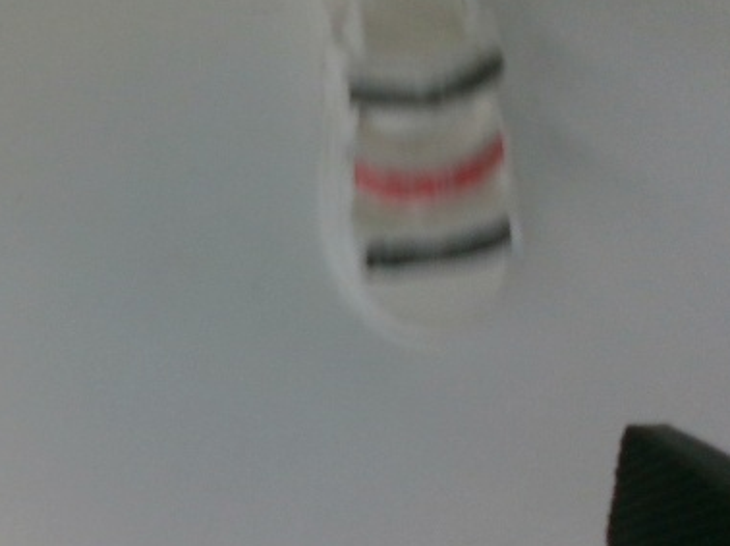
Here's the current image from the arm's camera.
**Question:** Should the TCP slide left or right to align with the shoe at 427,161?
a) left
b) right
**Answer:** b

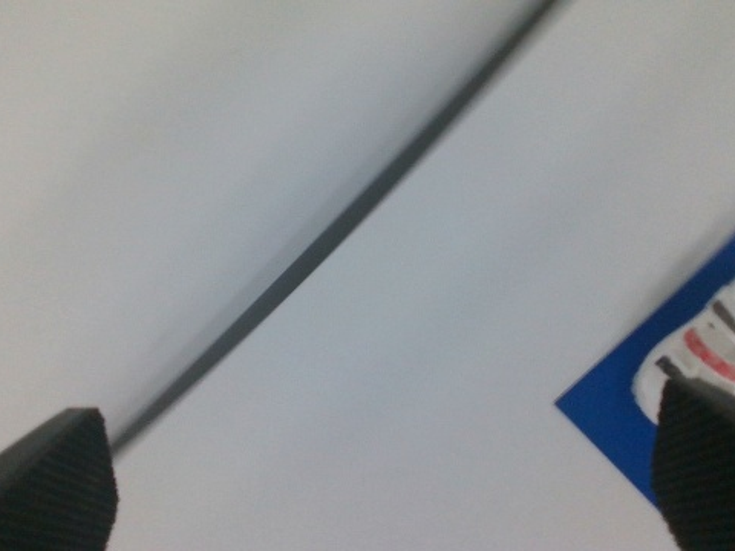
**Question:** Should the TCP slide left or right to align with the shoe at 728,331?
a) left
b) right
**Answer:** b

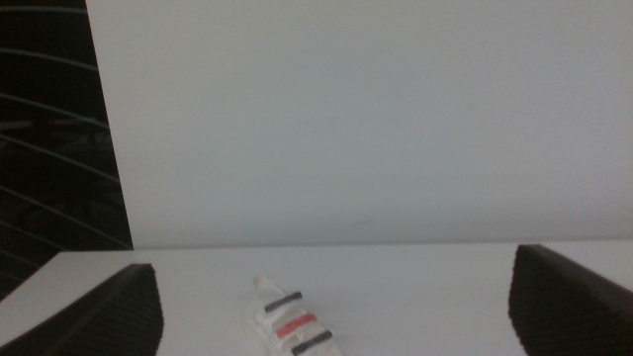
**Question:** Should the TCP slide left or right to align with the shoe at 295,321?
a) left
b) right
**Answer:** a

